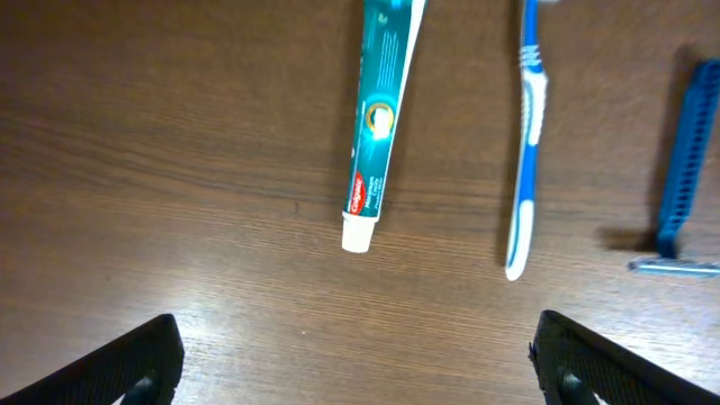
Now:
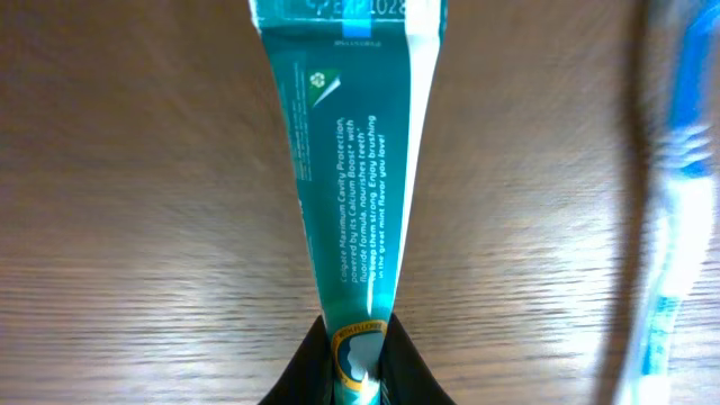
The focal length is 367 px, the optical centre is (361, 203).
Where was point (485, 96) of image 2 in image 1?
[439, 26]
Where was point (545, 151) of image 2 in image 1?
[468, 58]
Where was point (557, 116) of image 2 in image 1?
[474, 40]
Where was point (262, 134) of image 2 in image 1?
[333, 35]
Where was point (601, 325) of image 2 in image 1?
[502, 171]
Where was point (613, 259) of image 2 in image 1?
[507, 126]
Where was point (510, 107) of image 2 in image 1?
[451, 33]
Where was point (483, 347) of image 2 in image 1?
[433, 177]
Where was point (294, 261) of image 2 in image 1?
[336, 106]
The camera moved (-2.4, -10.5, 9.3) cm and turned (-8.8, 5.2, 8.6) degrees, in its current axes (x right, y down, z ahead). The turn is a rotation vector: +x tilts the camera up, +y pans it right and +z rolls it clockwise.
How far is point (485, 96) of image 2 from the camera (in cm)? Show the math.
In image 1: (439, 26)
Lens distortion: small
Corrected for the turn = (439, 26) rotated by (8.8, -5.2, -8.6) degrees = (377, -55)
Shift in y = -55 - 96 = -151 px
Pixels from centre = -55 - 203 = -258 px
Depth = (focal length * move down - pixels from centre * move ahead) / shift = (367 * (-10.5) - (-258) * 9.3) / (-151) = (-3853.5 - (-2399.4)) / (-151) = -1454.1 / (-151) = 9.6 cm
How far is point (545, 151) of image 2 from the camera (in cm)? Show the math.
In image 1: (468, 58)
Lens distortion: small
Corrected for the turn = (468, 58) rotated by (8.8, -5.2, -8.6) degrees = (411, -21)
Shift in y = -21 - 151 = -172 px
Pixels from centre = -21 - 203 = -224 px
Depth = (focal length * move down - pixels from centre * move ahead) / shift = (367 * (-10.5) - (-224) * 9.3) / (-172) = (-3853.5 - (-2083.2)) / (-172) = -1770.3 / (-172) = 10.3 cm
